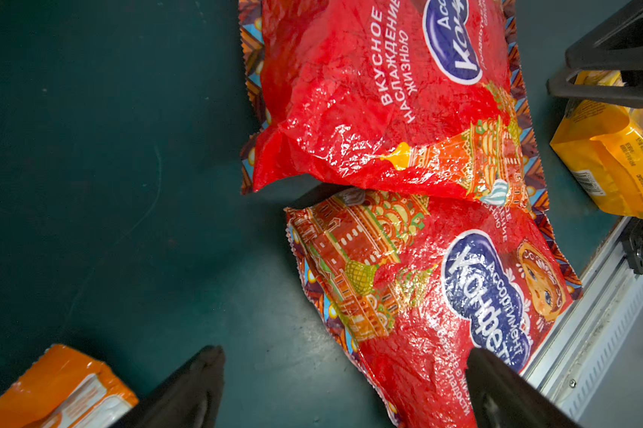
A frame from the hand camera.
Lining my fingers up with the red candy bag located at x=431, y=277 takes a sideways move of 6 centimeters to the right.
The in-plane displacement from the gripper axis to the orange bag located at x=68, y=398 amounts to 14 centimeters to the left and 5 centimeters down.
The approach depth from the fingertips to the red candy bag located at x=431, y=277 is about 7 centimeters.
